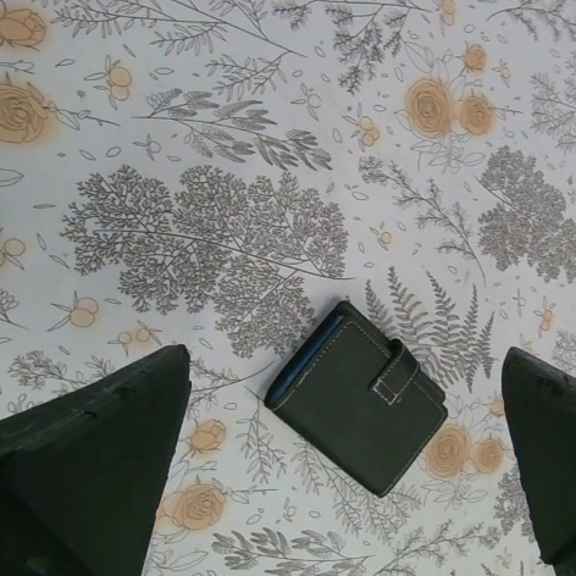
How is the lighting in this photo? Fairly even, slightly dim light
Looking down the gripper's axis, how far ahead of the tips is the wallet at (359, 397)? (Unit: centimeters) 7.0
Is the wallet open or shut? Shut, with its strap across the edge
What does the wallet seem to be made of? It seems to be made of leather or imitation leather with visible stitching.
